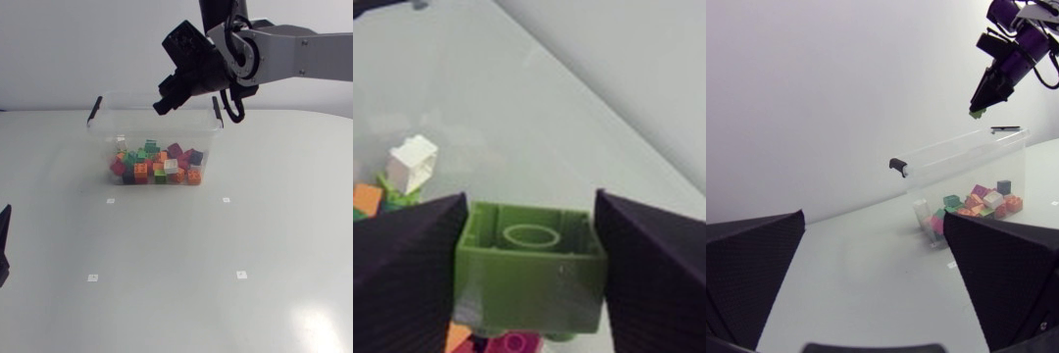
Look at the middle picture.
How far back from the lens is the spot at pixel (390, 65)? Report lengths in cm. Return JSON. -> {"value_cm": 28.6}
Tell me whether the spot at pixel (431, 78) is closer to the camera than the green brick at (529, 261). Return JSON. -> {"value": false}
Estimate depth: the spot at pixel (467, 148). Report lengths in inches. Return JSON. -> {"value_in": 12.9}
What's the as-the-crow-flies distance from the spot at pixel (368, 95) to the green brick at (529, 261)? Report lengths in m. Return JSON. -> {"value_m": 0.228}
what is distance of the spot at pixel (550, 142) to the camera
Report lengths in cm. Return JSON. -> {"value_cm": 28.4}
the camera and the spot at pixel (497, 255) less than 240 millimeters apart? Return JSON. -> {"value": true}
